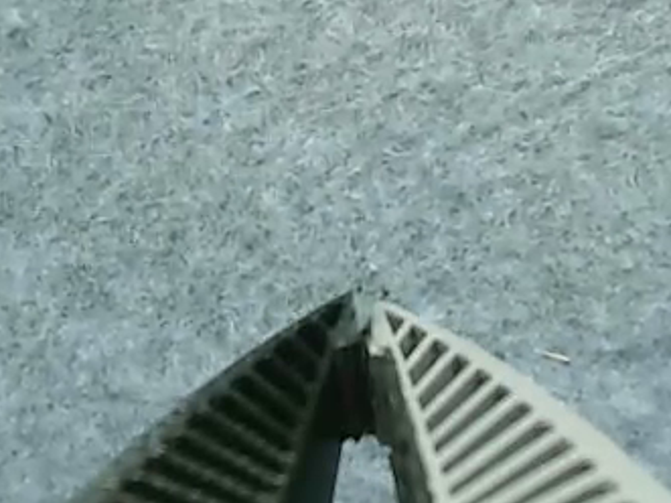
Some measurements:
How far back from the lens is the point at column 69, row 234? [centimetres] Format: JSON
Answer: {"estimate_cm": 19.4}
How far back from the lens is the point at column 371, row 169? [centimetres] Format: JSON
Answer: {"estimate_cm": 17.2}
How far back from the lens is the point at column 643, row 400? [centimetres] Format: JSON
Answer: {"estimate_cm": 14.5}
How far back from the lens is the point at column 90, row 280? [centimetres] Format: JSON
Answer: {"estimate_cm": 18.9}
